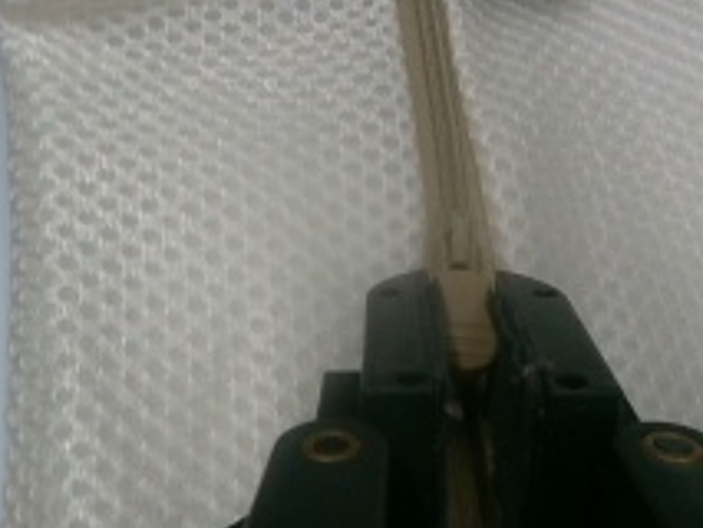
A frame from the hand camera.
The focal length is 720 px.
Query: depth from camera for the point at column 417, row 193
Report lengths in millimeters.
Result: 114 millimeters
Query: Could you estimate how far the point at column 434, row 285 is from the camera? Report lengths in millimeters.
Result: 95 millimeters
Query: How far does the camera sit from the point at column 120, row 216? Report lengths in millimeters.
Result: 121 millimeters
Query: Distance from the point at column 503, row 189 to the zipper slider at column 460, row 305? Report lengths in millimeters.
Result: 37 millimeters
Query: Compute the depth of the point at column 381, row 136 in camera coordinates. Report lengths in millimeters.
Result: 126 millimeters
Query: Which is farther out, the point at column 401, row 120 or the zipper slider at column 460, row 305?
Result: the point at column 401, row 120
Query: please estimate depth for the point at column 437, row 94
Report lengths in millimeters.
Result: 129 millimeters
